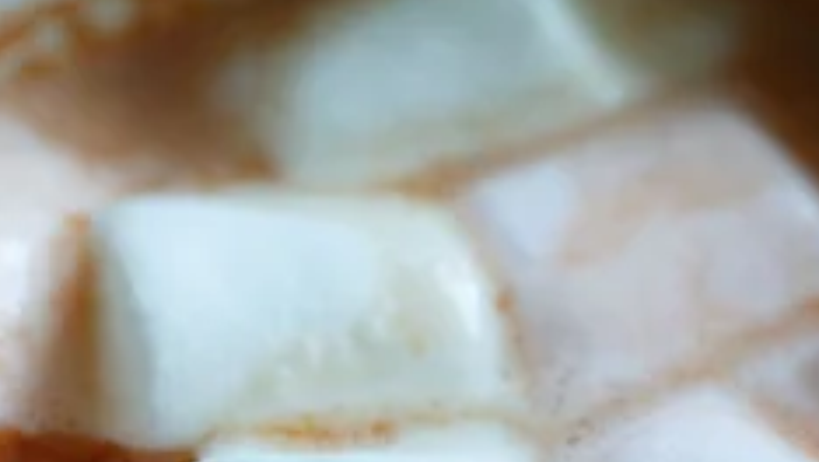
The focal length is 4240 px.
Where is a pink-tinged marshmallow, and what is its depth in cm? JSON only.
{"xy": [659, 246], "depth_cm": 16.1}
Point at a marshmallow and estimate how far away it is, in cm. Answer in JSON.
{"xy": [470, 57], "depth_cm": 16.5}
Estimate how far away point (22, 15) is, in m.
0.166
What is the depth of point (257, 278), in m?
0.159
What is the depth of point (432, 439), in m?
0.158
